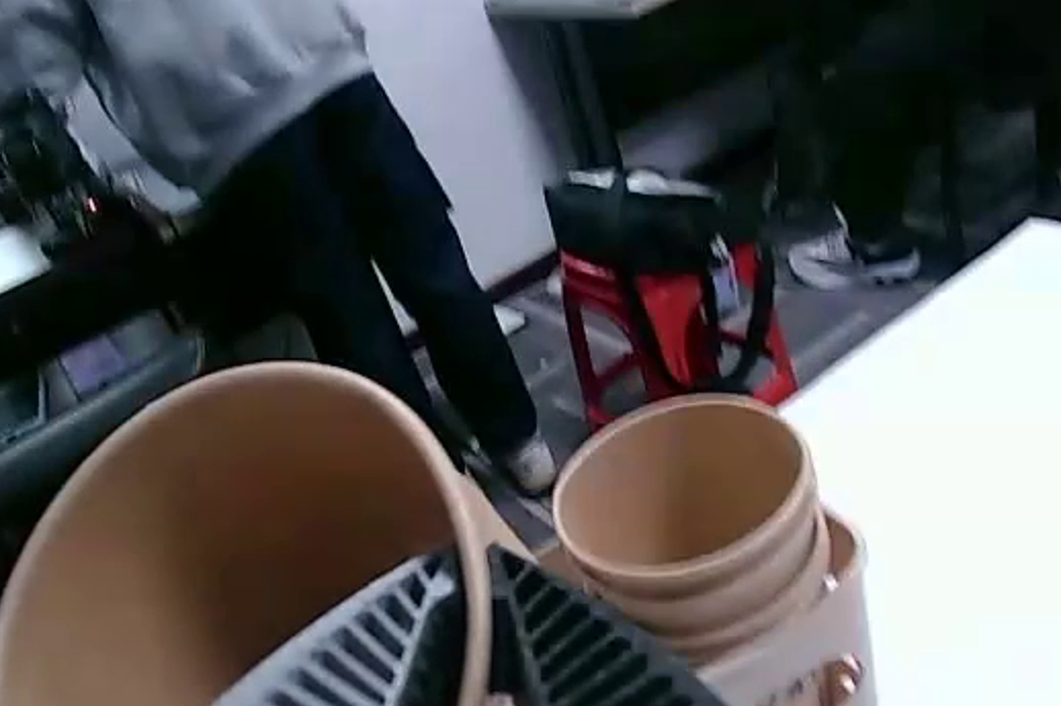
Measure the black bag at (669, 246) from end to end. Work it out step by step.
Actual size: about 42.0 cm
Edge pixels: (612, 174), (759, 359)
Size in pixels = sqrt((759 - 612)^2 + (359 - 174)^2) = 236 px
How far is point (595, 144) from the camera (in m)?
2.36
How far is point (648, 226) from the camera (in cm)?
148.5
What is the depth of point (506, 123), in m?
2.37
